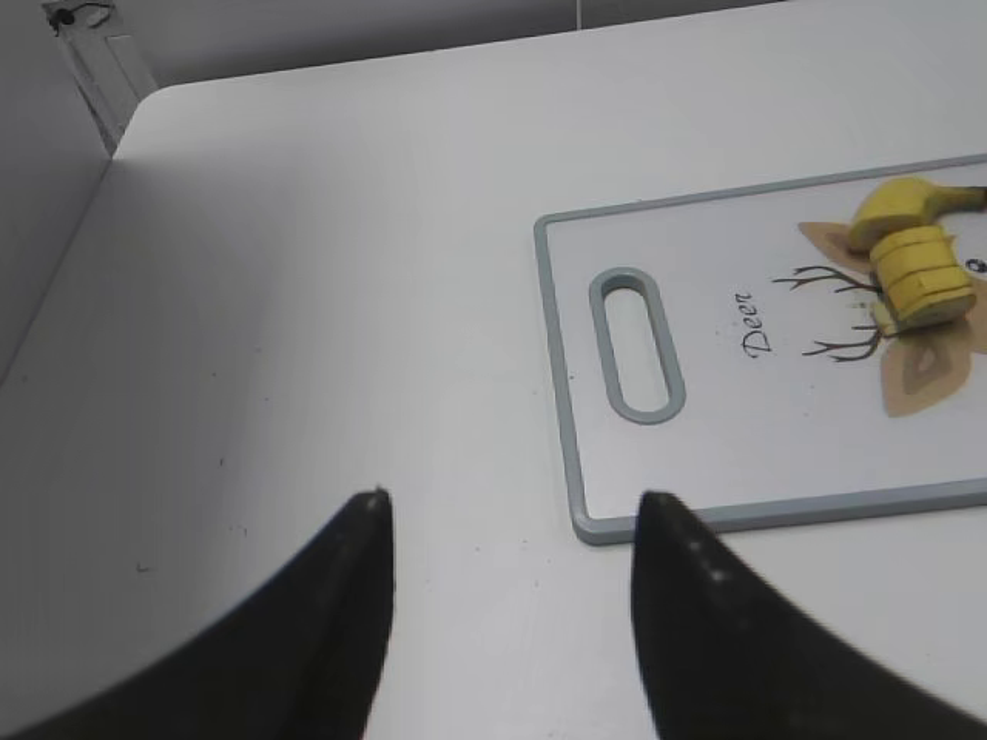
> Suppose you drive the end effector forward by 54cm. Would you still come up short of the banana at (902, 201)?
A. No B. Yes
A
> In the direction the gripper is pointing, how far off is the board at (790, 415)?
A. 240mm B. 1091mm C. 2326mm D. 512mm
A
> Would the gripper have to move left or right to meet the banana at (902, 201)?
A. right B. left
A
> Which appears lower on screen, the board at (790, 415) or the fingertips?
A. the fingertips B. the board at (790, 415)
A
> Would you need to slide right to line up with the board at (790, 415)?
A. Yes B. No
A
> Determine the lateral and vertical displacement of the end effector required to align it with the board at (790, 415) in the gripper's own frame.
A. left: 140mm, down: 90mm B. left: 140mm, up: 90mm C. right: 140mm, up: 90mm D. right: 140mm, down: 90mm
D
